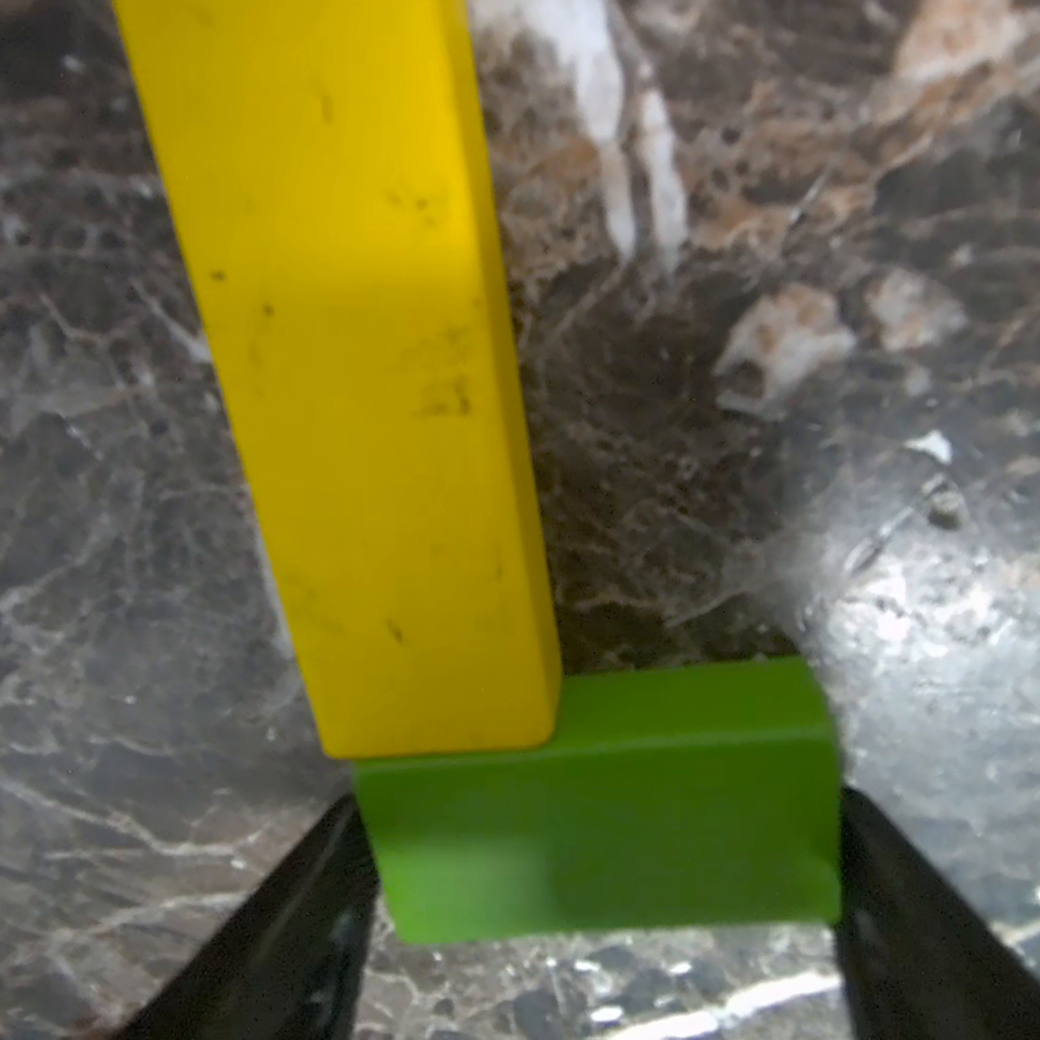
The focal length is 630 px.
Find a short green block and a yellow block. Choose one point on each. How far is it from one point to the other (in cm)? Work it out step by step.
Short green block: pixel (664, 819), depth ≈ 7.8 cm
Yellow block: pixel (390, 217), depth ≈ 5.9 cm
Offset across the image ≈ 6.9 cm
Depth offset = 7.8 - 5.9 = 1.9 cm
Total distance = √(offset across the image² + depth offset²) = √(6.9² + 1.9²) = 7.2 cm
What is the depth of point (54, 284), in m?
0.078
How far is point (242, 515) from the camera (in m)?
0.086
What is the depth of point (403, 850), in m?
0.082
